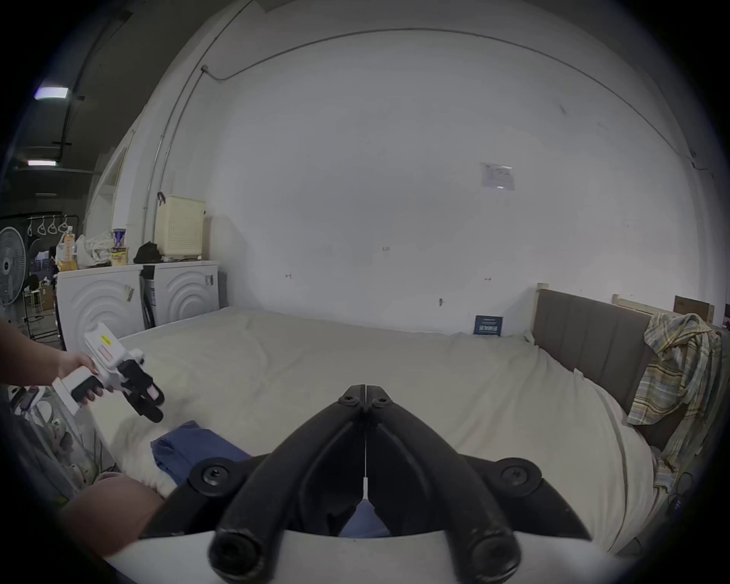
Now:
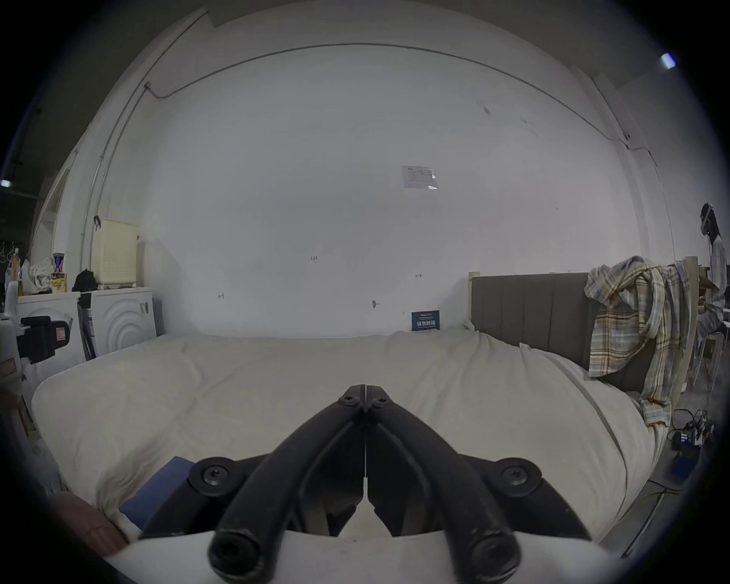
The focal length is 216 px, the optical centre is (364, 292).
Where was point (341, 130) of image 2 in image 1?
[418, 119]
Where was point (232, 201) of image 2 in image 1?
[304, 184]
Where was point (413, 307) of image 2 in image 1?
[479, 311]
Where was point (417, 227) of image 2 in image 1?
[492, 229]
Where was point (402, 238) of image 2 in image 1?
[476, 238]
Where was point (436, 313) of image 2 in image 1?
[499, 319]
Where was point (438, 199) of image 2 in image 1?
[515, 201]
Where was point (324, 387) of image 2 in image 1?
[388, 385]
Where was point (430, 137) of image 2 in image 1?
[509, 133]
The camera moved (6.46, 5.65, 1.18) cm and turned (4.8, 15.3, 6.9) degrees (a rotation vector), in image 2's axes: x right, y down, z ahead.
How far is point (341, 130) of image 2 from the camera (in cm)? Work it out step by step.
In image 1: (418, 119)
Lens distortion: too large to triangulate
Depth by eye ~ 120.8 cm
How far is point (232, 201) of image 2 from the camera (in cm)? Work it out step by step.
In image 1: (304, 184)
Lens distortion: too large to triangulate
Depth by eye ~ 119.5 cm
